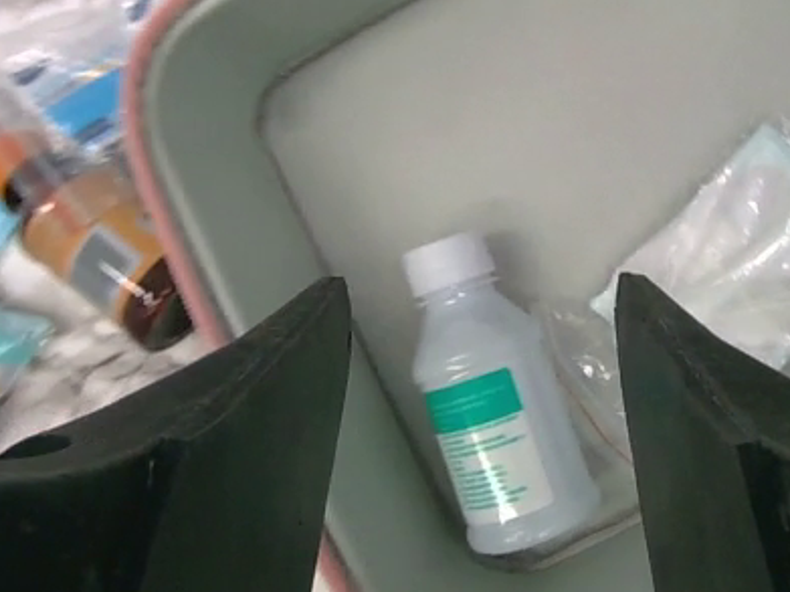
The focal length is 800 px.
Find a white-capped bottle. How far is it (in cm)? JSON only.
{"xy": [481, 372], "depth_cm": 24.8}
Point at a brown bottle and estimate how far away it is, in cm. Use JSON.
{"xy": [87, 227], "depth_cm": 28.0}
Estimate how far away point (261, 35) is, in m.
0.271
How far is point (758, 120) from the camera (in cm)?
28.3
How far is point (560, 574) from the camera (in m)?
0.271
